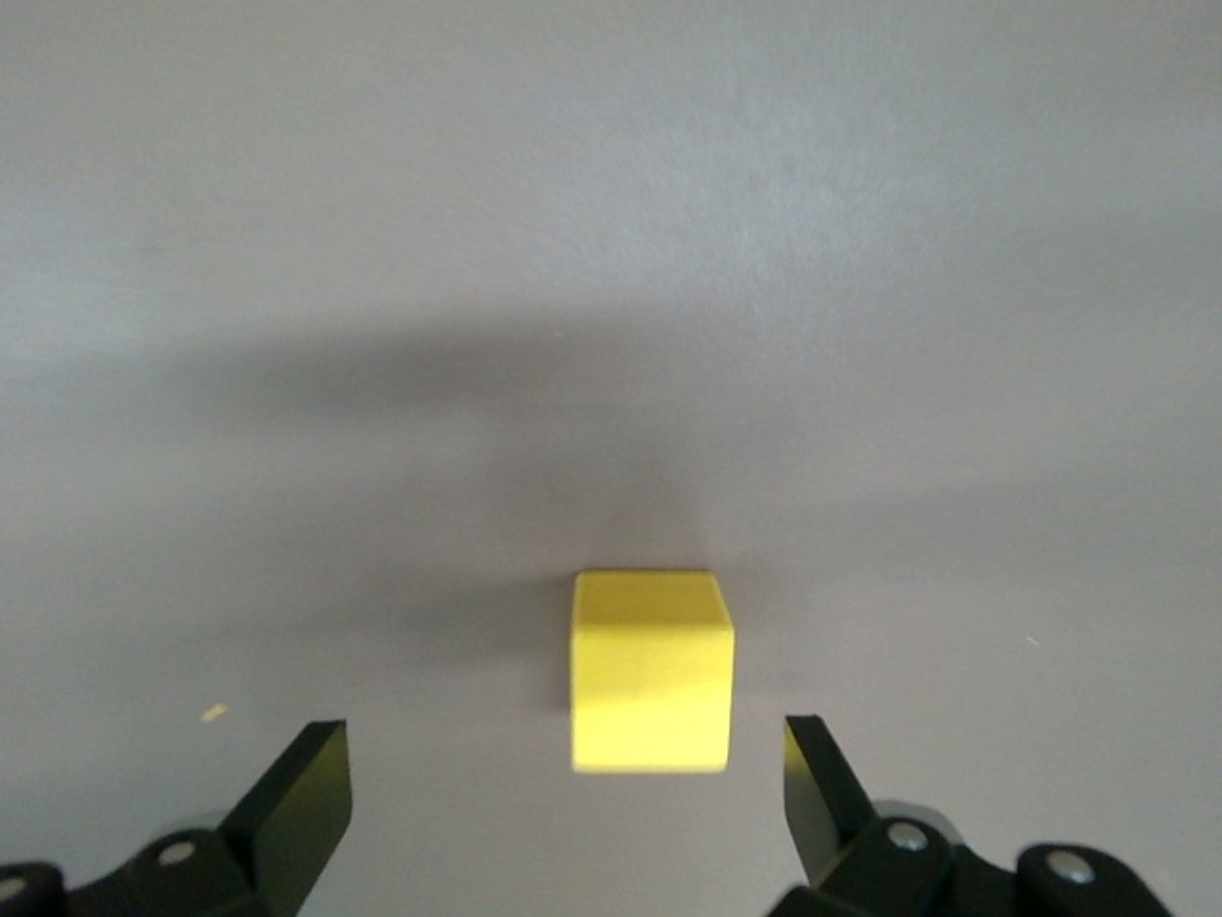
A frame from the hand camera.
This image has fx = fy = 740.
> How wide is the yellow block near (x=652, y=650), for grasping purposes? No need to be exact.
5 cm
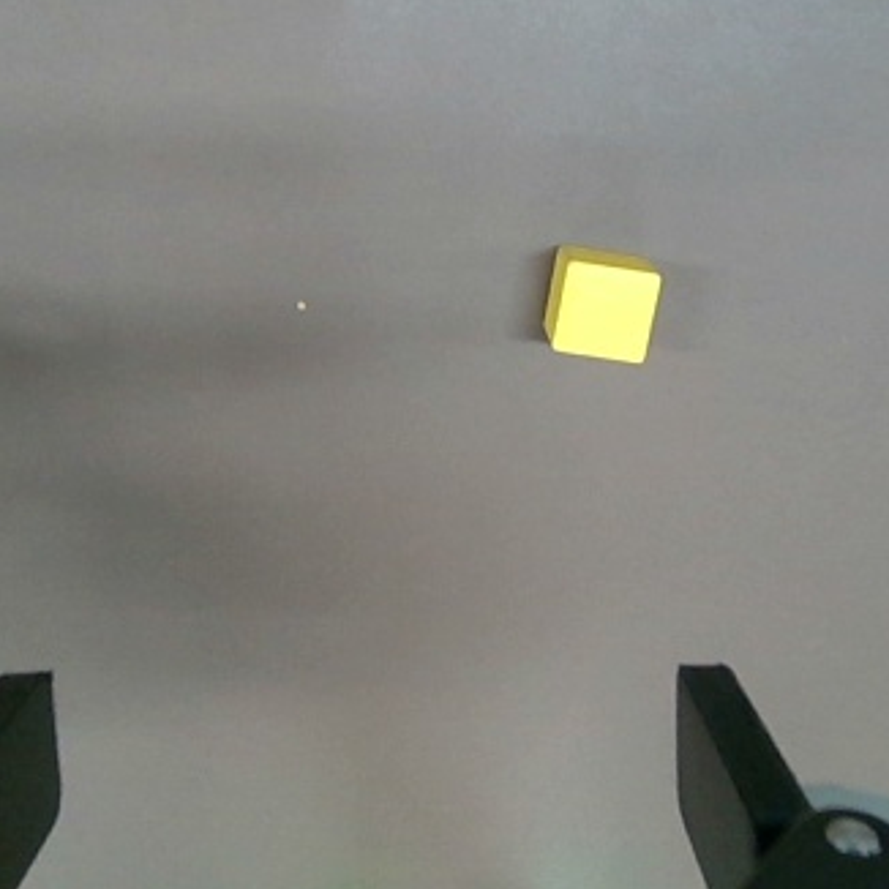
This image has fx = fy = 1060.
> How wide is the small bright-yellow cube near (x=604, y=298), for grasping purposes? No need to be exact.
6 cm
